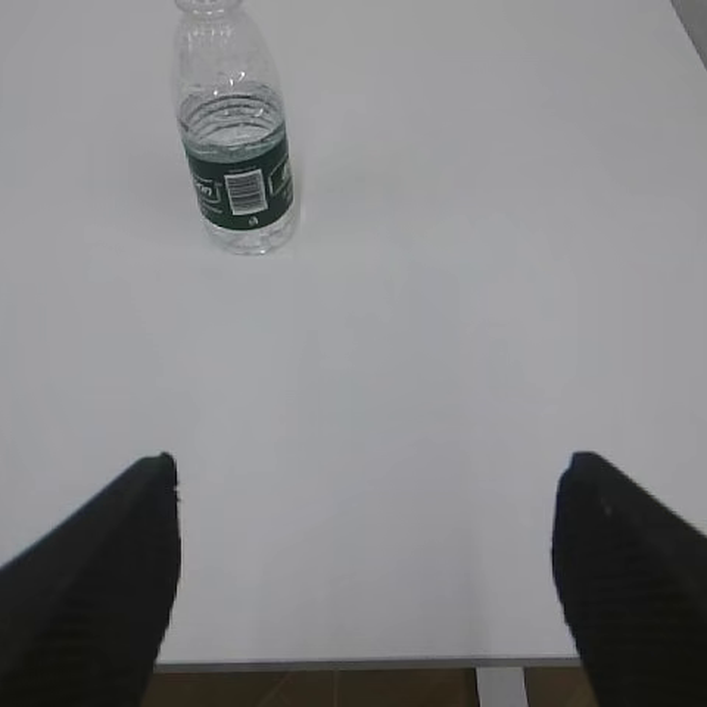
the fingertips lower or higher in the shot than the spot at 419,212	Lower.
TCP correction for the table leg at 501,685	Right 6.0cm, then down 18.9cm.
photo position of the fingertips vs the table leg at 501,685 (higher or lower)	Higher.
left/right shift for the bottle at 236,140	Left 6.0cm.
